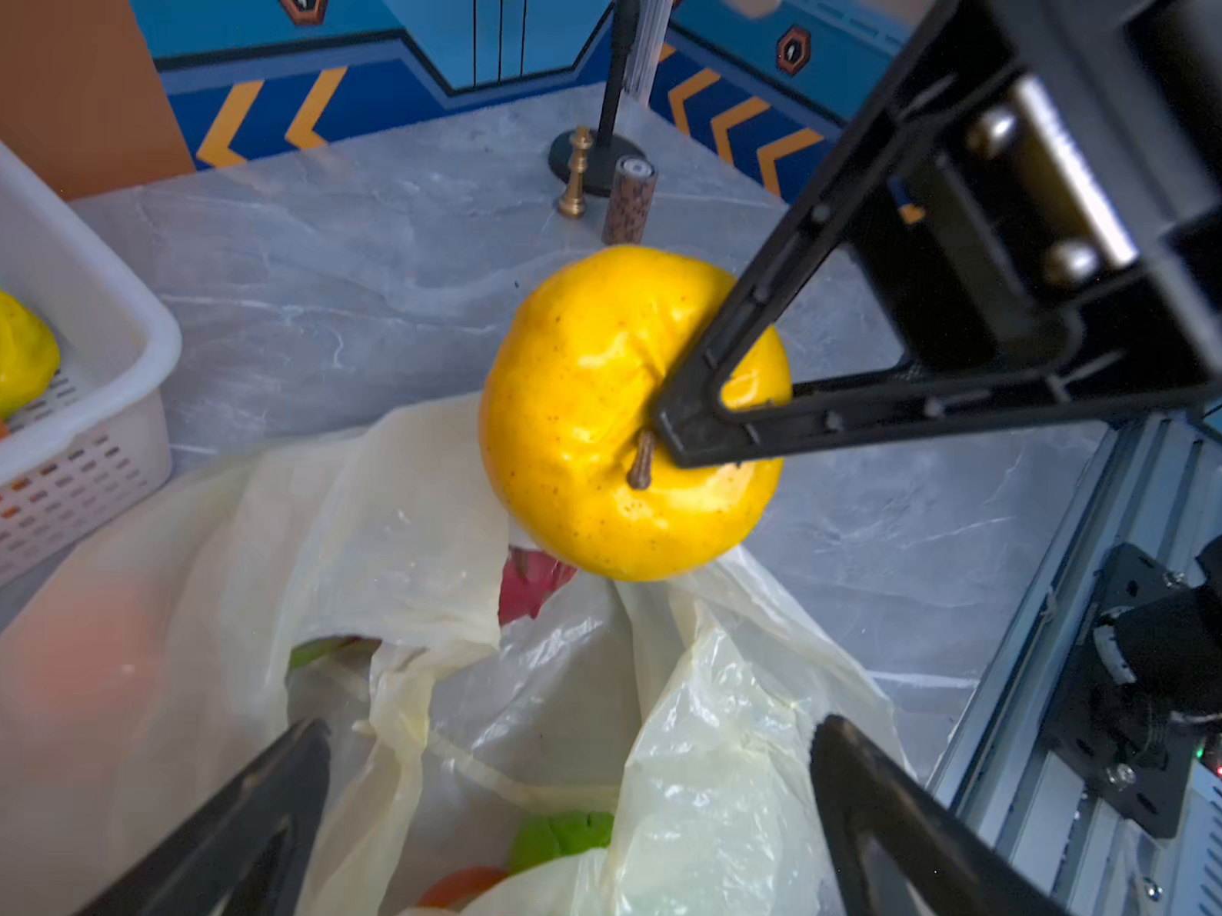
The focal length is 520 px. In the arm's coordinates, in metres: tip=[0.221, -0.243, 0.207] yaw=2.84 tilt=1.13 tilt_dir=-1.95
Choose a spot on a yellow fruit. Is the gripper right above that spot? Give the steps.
Yellow fruit: pixel (603, 415)
Where the gripper would land: (503, 825)
Offset right in the picture: about 0.001 m
Offset up in the picture: about 0.054 m
Picture right, in the arm's axes = (cos(yaw), sin(yaw)) = (cos(2.84), sin(2.84)) = (-0.955, 0.297)
Picture up, in the arm's axes = (-sin(yaw), cos(yaw)) = (-0.297, -0.955)
Move = offset right * picture right + offset up * picture up = 0.001 * (-0.955, 0.297) + 0.054 * (-0.297, -0.955) = (-0.017, -0.051) m
New position = tip + move = (0.221, -0.243) + (-0.017, -0.051) = (0.204, -0.294) m
Distance to move = sqrt((-0.017)^2 + (-0.051)^2) = 0.054 m
Lined up (within 0.02 m)? 0.054 >= 0.02, so no
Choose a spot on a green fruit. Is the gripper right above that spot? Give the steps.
Green fruit: pixel (559, 831)
Where the gripper would land: (503, 825)
Offset right in the picture: about 0.024 m
Offset up in the picture: about -0.003 m
Picture right, in the arm's axes = (cos(yaw), sin(yaw)) = (cos(2.84), sin(2.84)) = (-0.955, 0.297)
Picture up, in the arm's axes = (-sin(yaw), cos(yaw)) = (-0.297, -0.955)
Move = offset right * picture right + offset up * picture up = 0.024 * (-0.955, 0.297) + (-0.003) * (-0.297, -0.955) = (-0.022, 0.010) m
New position = tip + move = (0.221, -0.243) + (-0.022, 0.010) = (0.199, -0.233) m
Distance to move = sqrt((-0.022)^2 + 0.010^2) = 0.024 m
Lined up (within 0.02 m)? 0.024 >= 0.02, so no
